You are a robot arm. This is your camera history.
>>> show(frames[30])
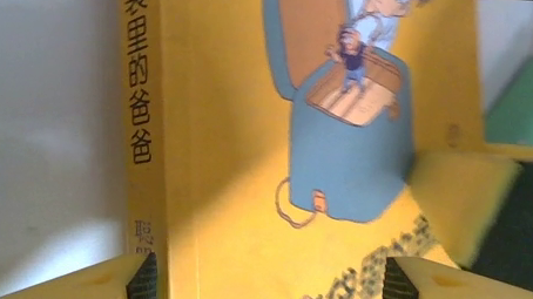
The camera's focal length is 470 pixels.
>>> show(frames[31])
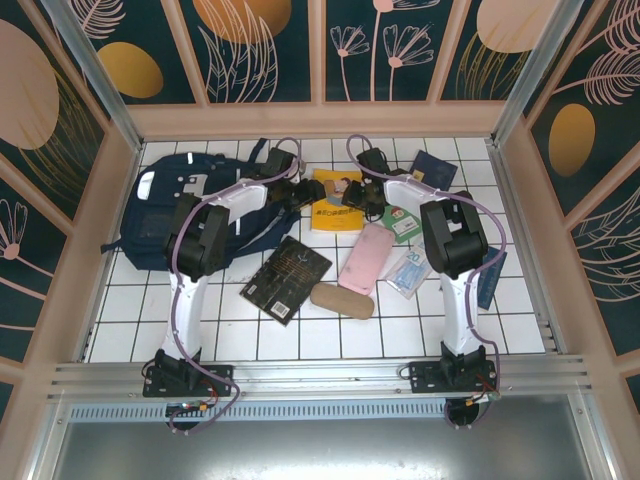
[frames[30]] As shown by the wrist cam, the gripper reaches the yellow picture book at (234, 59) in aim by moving up.
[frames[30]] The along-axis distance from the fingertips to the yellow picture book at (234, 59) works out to 1.3 inches.
